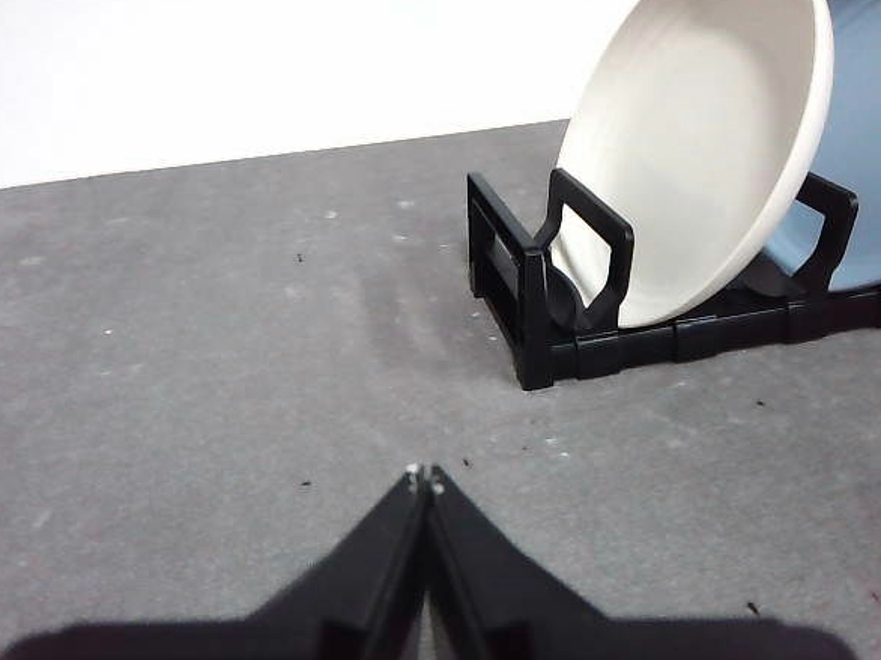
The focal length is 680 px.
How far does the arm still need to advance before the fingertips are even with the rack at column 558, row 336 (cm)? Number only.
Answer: 22.4
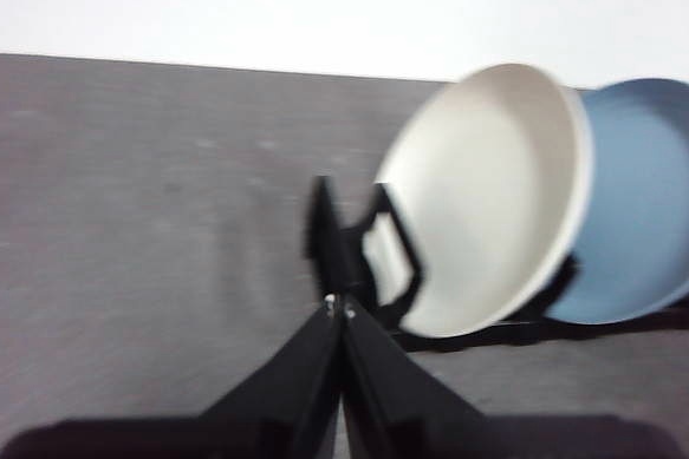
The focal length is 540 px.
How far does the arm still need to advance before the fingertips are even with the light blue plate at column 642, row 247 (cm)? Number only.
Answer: 24.8
